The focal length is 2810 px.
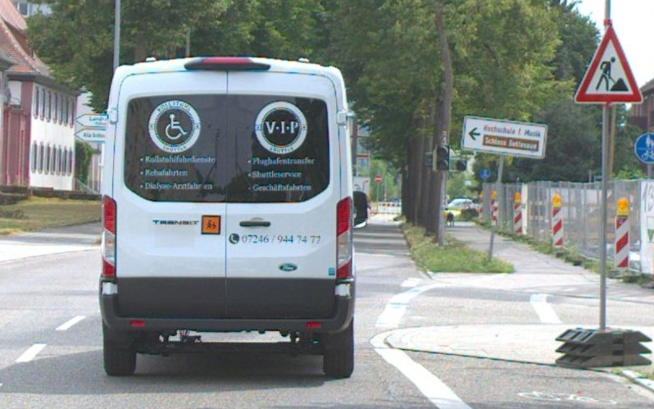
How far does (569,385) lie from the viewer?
75.6 ft

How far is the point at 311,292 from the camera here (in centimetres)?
2097

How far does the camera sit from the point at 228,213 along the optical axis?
2102 centimetres

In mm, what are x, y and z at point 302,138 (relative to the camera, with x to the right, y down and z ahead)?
(-180, -486, 21074)

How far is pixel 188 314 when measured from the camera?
2103 centimetres

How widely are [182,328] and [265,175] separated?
1.29m

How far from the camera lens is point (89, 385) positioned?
21.4 m

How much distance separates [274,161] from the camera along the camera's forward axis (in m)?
21.1

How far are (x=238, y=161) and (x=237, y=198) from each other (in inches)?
11.2

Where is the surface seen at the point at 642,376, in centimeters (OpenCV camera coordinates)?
(285, 155, 2546)

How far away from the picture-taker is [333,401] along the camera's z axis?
19811 mm

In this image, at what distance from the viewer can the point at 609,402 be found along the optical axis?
2146 cm

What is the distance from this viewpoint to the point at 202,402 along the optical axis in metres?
19.7

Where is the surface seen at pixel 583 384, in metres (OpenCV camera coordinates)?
(2.12, 1.48, 23.31)

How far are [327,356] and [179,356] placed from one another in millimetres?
1165
